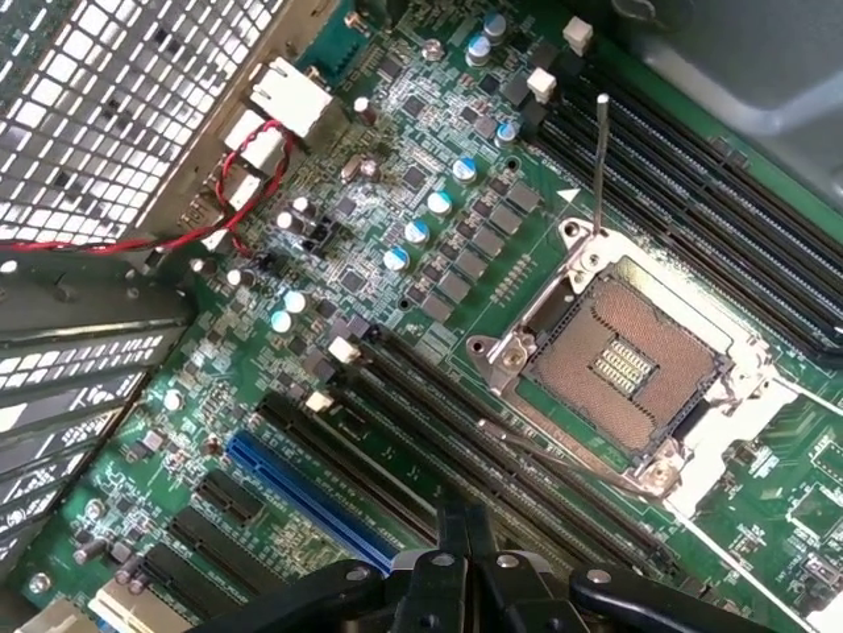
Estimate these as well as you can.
Find the true width of the bare CPU socket. Tell me briefly. The width across the bare CPU socket works out to 0.058 m.
